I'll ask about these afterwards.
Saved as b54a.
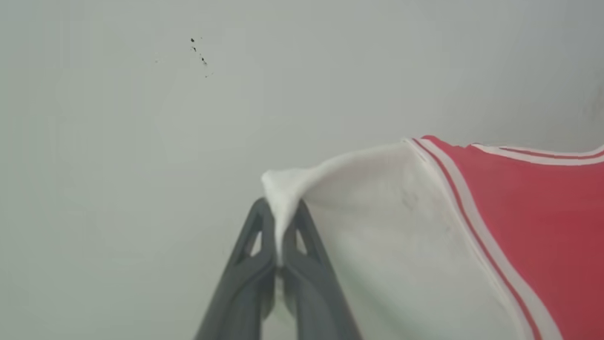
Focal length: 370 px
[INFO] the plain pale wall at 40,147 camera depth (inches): 15.3
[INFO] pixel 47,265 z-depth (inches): 15.8
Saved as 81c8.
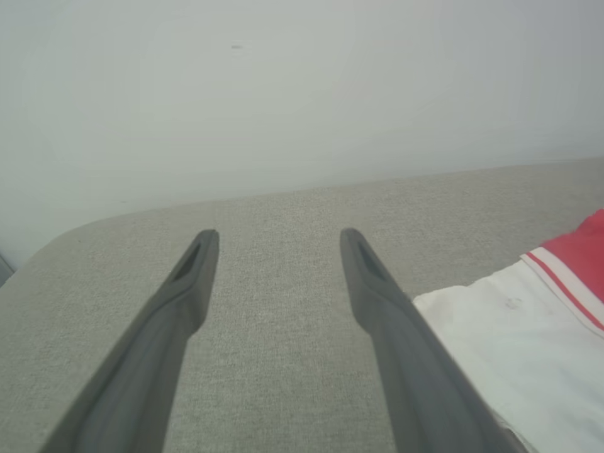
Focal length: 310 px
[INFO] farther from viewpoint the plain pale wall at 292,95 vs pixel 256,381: plain pale wall at 292,95
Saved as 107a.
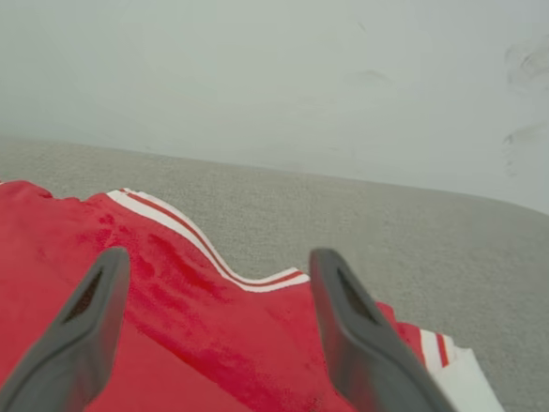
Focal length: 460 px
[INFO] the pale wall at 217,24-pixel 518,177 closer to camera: pale wall at 217,24
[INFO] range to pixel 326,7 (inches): 21.4
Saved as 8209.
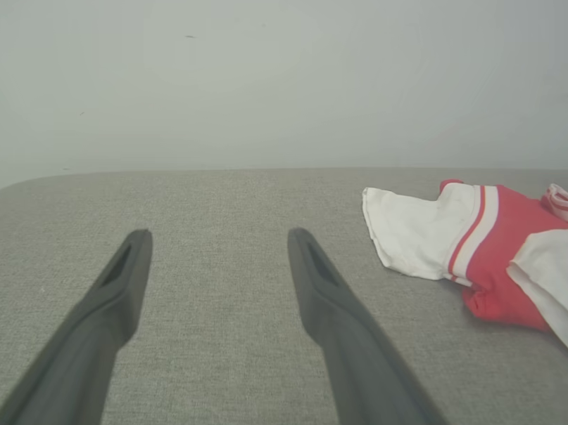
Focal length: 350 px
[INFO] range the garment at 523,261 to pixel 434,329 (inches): 2.9
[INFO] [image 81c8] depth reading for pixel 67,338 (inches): 9.4
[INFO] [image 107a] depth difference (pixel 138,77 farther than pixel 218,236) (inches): 9.9
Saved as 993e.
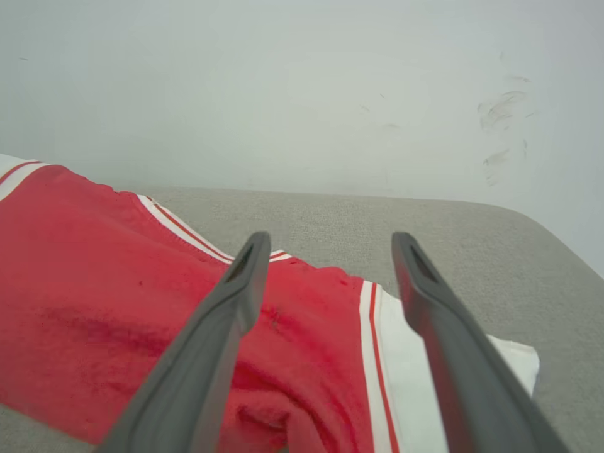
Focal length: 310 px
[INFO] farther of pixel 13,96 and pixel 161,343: pixel 13,96
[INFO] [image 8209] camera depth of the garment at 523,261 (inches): 9.9
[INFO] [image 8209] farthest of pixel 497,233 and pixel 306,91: pixel 306,91
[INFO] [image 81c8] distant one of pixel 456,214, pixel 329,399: pixel 456,214
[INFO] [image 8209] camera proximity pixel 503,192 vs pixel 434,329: pixel 434,329
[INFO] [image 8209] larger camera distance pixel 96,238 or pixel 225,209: pixel 225,209
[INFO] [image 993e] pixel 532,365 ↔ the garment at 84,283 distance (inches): 12.4
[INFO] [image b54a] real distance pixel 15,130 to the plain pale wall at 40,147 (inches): 1.2
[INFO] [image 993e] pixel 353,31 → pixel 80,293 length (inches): 19.8
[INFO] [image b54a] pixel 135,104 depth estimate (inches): 15.9
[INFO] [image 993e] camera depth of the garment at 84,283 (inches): 7.9
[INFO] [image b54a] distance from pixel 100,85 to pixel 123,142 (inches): 2.5
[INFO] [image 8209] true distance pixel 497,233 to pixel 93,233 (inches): 14.0
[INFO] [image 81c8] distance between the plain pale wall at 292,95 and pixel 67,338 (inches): 16.5
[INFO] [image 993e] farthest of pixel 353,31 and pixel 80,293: pixel 353,31
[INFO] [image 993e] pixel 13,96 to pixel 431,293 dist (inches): 31.3
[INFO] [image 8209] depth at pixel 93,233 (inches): 12.6
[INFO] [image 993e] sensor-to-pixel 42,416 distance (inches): 7.0
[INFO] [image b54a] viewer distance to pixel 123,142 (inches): 16.0
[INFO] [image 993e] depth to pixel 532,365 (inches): 8.3
